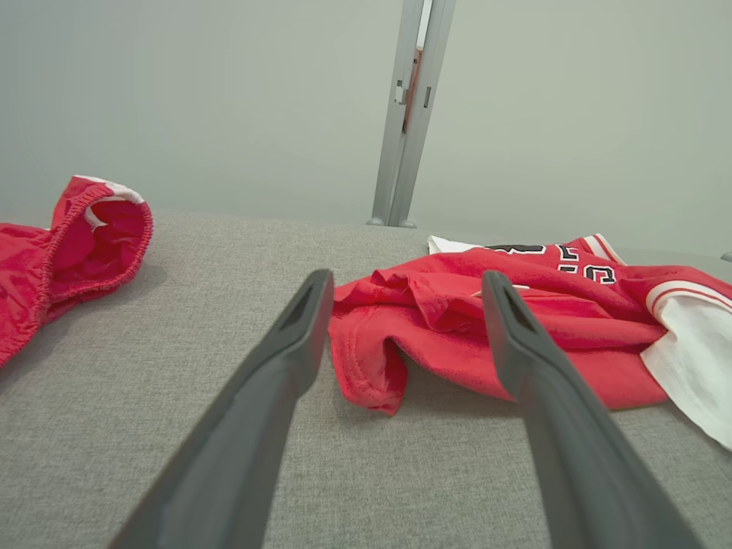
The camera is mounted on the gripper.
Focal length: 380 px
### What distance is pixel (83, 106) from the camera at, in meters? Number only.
0.599

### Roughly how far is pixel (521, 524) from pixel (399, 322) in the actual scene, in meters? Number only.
0.120

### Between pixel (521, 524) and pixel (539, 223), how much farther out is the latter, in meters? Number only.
0.631

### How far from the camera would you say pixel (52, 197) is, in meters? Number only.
0.669

